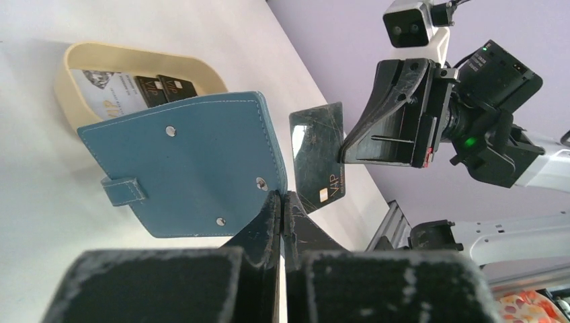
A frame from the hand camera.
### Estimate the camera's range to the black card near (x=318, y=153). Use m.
Estimated at 0.231 m.

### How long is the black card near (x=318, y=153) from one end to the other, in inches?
around 3.3 in

